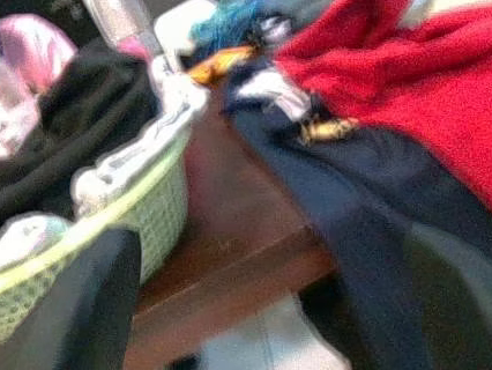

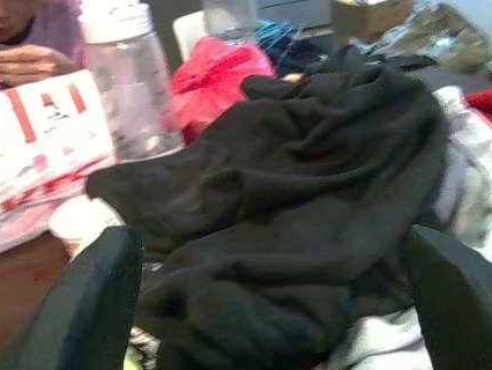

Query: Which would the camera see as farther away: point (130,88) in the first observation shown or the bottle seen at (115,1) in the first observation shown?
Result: bottle seen at (115,1) in the first observation shown
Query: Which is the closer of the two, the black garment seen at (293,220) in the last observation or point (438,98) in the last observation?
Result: black garment seen at (293,220) in the last observation
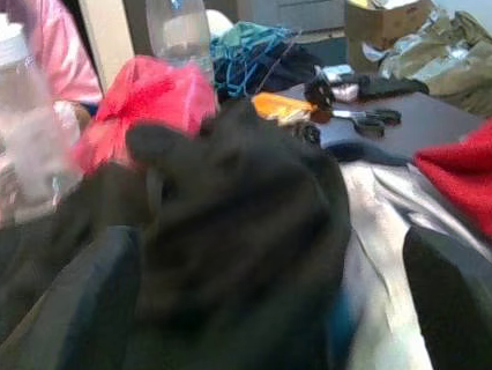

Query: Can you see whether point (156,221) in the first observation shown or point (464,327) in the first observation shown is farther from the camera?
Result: point (156,221) in the first observation shown
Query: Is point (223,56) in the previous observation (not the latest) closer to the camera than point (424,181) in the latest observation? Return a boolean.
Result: false
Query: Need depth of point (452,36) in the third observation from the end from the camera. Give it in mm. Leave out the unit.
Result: 403
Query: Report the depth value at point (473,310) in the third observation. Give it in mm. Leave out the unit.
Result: 79
